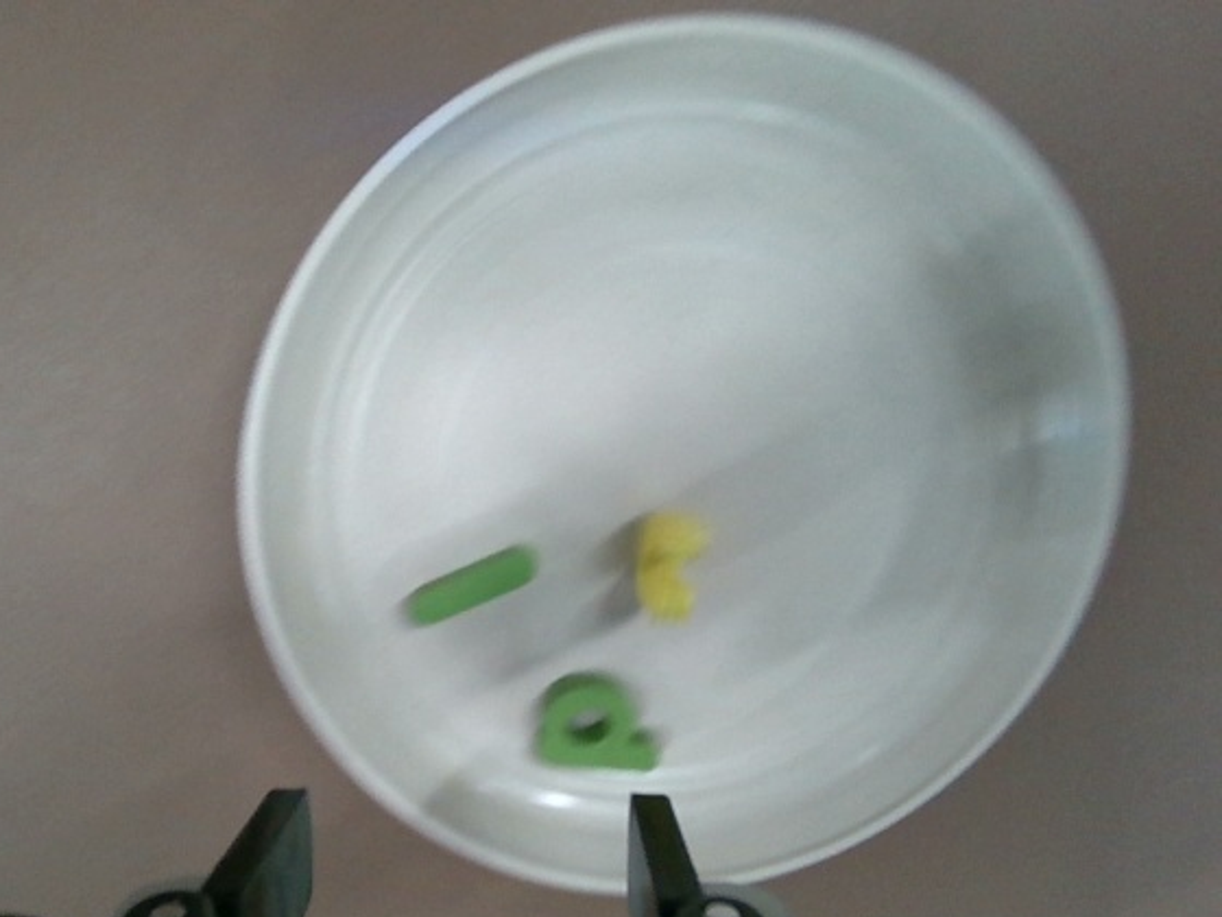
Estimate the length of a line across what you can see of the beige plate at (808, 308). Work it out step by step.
Real span: about 19.7 cm
Edges: (237, 488), (1129, 417)
Apparent span = sqrt((1129 - 237)^2 + (488 - 417)^2) = 895 px
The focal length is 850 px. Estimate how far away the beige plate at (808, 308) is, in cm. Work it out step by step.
Depth = focal length * real span / apparent span = 850 * 19.7 / 895 = 18.7 cm
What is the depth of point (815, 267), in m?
0.193
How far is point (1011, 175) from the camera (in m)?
0.174
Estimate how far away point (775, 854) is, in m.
0.219
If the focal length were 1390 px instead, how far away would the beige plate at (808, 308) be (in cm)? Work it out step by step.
Depth = focal length * real span / apparent span = 1390 * 19.7 / 895 = 30.6 cm
